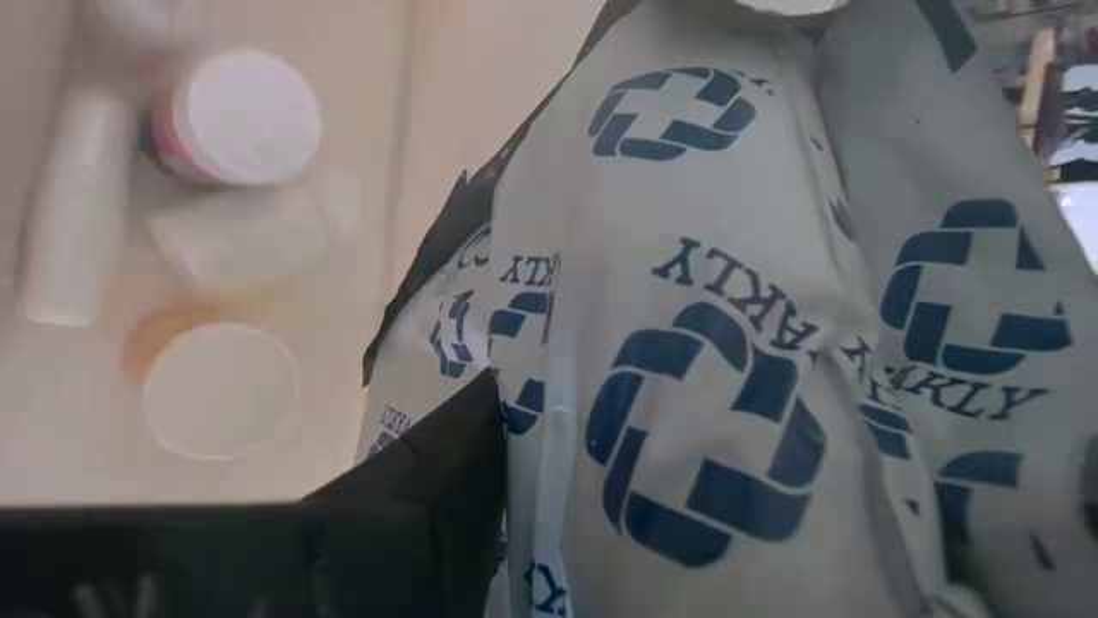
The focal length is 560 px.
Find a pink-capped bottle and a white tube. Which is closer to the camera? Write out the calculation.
Pink-capped bottle: pixel (232, 112), depth ≈ 16.7 cm
White tube: pixel (69, 189), depth ≈ 19.6 cm
Comparison: 16.7 < 19.6
Closer: pink-capped bottle
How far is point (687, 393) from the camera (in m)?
0.072
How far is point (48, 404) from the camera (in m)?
0.195
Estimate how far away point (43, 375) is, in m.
0.194
